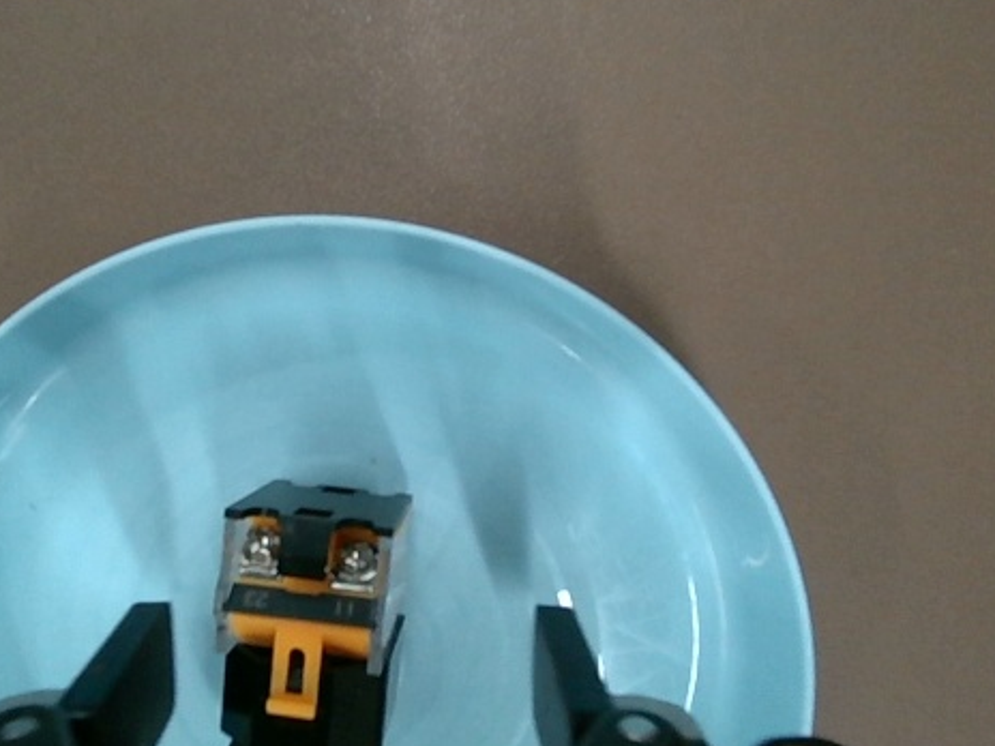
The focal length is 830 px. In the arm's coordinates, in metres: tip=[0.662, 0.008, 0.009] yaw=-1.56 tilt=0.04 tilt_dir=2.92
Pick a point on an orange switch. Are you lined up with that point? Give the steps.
Orange switch: at (314, 627)
Going straight down, the gripper lands at: (351, 668)
Offset right in the picture ≈ -0.004 m
Offset up in the picture ≈ 0.019 m
Picture right, in the arm's axes = (cos(yaw), sin(yaw)) = (cos(-1.56), sin(-1.56)) = (0.011, -1.000)
Picture up, in the arm's axes = (-sin(yaw), cos(yaw)) = (1.000, 0.011)
Move = offset right × picture right + offset up × picture up = -0.004 × (0.011, -1.000) + 0.019 × (1.000, 0.011) = (0.019, 0.004) m
Target = tip + move = (0.662, 0.008) + (0.019, 0.004) = (0.681, 0.012) m
Distance to move = √(0.019² + 0.004²) = 0.019 m
Lined up (within 0.02 m)? 0.019 < 0.02, so yes
